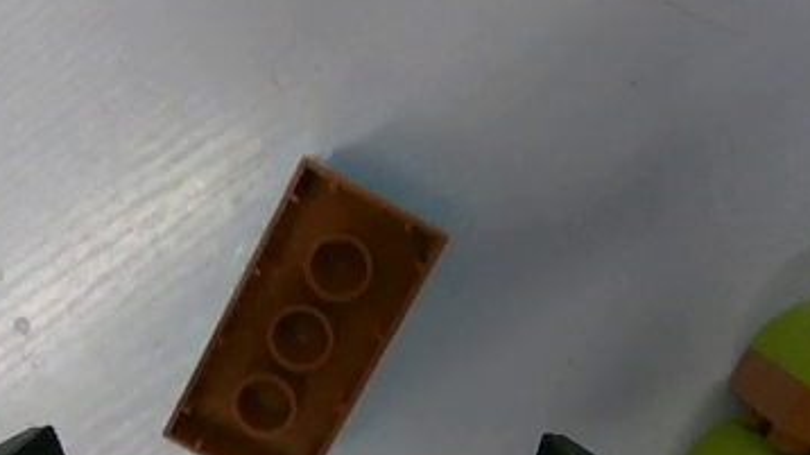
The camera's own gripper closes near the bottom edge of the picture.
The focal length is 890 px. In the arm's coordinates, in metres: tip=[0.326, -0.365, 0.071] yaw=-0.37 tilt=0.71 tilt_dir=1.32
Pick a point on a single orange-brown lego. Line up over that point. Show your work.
Single orange-brown lego: pixel (306, 333)
Where the gripper would land: (316, 402)
Gap right in the image ≈ -0.001 m
Gap up in the image ≈ 0.014 m
Image right, in the arm's axes = (cos(yaw), sin(yaw)) = (cos(-0.37), sin(-0.37)) = (0.932, -0.362)
Image up, in the arm's axes = (-sin(yaw), cos(yaw)) = (0.362, 0.932)
Move = gap right × image right + gap up × image up = -0.001 × (0.932, -0.362) + 0.014 × (0.362, 0.932) = (0.004, 0.013) m
Target = tip + move = (0.326, -0.365) + (0.004, 0.013) = (0.330, -0.352) m
Length of the move = √(0.004² + 0.013²) = 0.014 m
Already lined up (within 0.02 m)? 0.014 < 0.02, so yes
